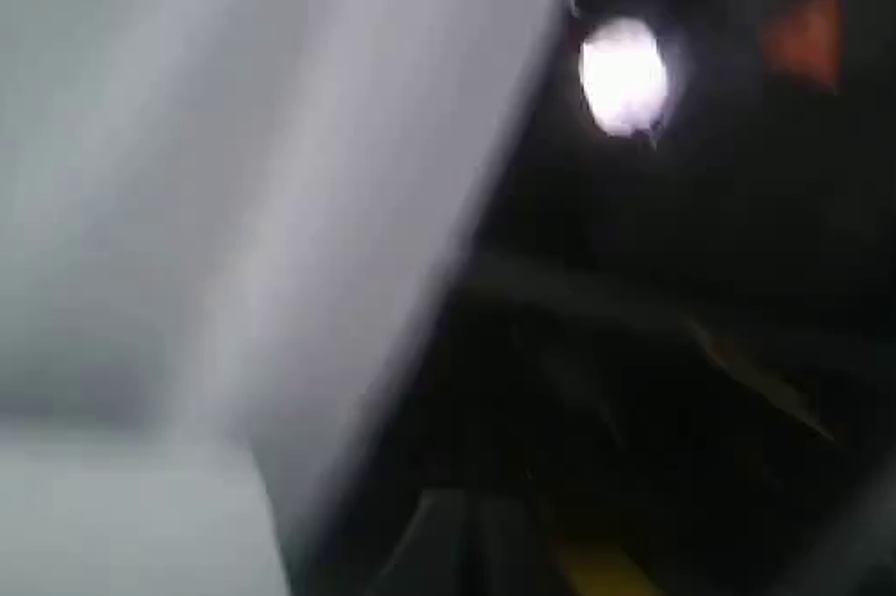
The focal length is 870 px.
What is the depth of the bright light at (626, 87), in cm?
130.1
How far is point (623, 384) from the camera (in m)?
1.932
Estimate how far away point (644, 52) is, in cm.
129.4
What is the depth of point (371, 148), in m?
0.871
